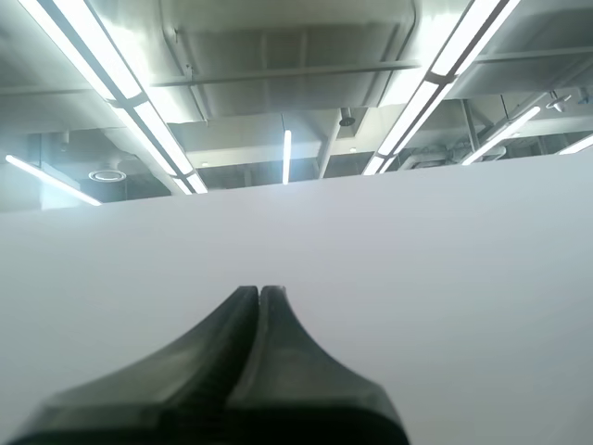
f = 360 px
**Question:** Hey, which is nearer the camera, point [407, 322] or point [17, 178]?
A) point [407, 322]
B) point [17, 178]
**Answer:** A

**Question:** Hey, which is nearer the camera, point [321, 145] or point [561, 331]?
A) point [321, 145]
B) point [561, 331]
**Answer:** B

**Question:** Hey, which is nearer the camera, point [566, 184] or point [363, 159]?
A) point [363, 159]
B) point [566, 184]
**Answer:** B

